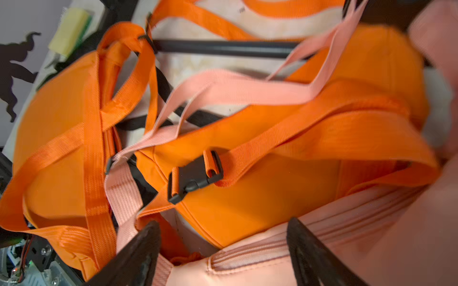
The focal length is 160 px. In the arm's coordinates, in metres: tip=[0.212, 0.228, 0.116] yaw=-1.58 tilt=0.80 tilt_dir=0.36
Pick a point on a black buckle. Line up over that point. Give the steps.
Black buckle: pixel (195, 177)
Spot straight below the gripper: (252, 208)
Error right in the image ≈ -0.052 m
Error up in the image ≈ 0.031 m
Image right, in the arm's axes = (cos(yaw), sin(yaw)) = (cos(-1.58), sin(-1.58)) = (-0.009, -1.000)
Image up, in the arm's axes = (-sin(yaw), cos(yaw)) = (1.000, -0.009)
Move = error right × image right + error up × image up = -0.052 × (-0.009, -1.000) + 0.031 × (1.000, -0.009) = (0.031, 0.052) m
New position = tip + move = (0.212, 0.228) + (0.031, 0.052) = (0.243, 0.280) m
Length of the move = √(0.031² + 0.052²) = 0.061 m
Lined up before the move (within 0.02 m)? 0.061 ≥ 0.02, so no
